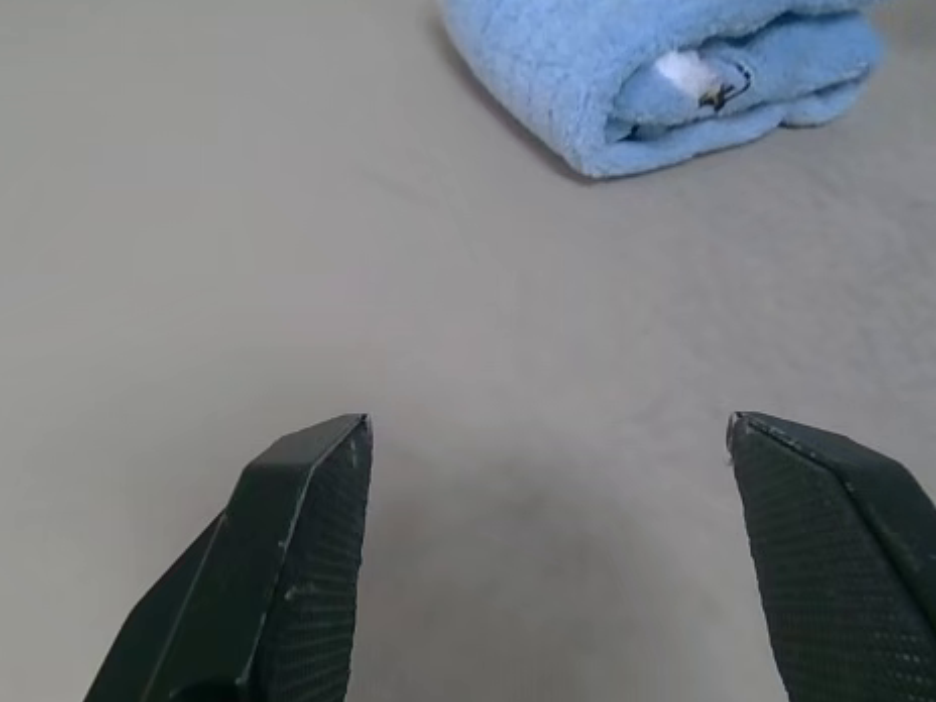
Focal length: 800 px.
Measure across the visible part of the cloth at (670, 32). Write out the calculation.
Actual span: about 14.2 cm
Edge pixels: (448, 32), (874, 32)
Apparent span = 874 - 448 = 426 px
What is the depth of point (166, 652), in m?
0.06
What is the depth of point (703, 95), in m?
0.23
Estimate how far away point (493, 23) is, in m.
0.25
